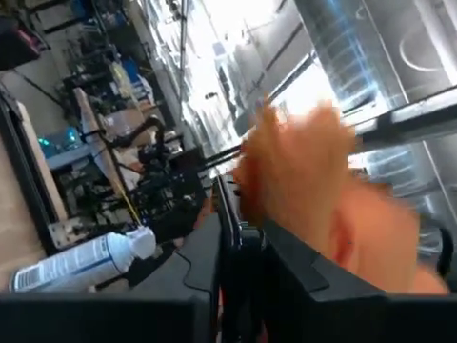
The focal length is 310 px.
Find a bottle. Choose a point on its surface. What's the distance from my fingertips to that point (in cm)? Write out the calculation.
Where the fingertips would meet: pixel (233, 227), depth ≈ 11.0 cm
Bottle: pixel (95, 261), depth ≈ 46.2 cm
Ahead = object depth - fingertip depth = 46.2 - 11.0 = 35.2 cm
Right of the fingertips ≈ -17.4 cm
Down from the fingertips ≈ 11.2 cm
Distance = √(ahead² + right² + down²) = √(35.2² + (-17.4)² + 11.2²) = 40.8 cm
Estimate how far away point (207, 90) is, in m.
5.145
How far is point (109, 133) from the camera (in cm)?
236.2
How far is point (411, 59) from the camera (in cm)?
226.2
